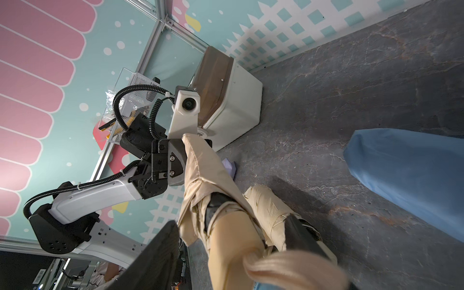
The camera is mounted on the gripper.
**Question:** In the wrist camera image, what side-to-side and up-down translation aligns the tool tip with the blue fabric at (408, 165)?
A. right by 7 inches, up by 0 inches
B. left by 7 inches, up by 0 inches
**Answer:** A.

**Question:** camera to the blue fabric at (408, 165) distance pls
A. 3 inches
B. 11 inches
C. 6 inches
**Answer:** C.

